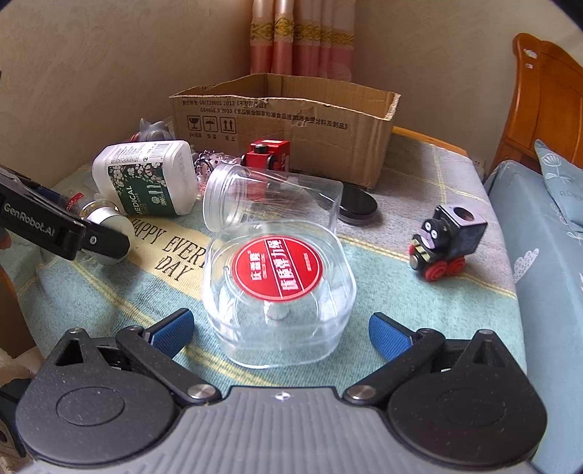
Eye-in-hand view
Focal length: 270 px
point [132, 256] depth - 0.187 meters.
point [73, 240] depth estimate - 0.112 meters.
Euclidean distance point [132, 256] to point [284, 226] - 0.124 meters.
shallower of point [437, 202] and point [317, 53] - Point [437, 202].
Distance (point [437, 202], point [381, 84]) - 1.069 meters.
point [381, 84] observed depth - 1.009 meters.
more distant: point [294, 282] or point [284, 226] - Point [284, 226].
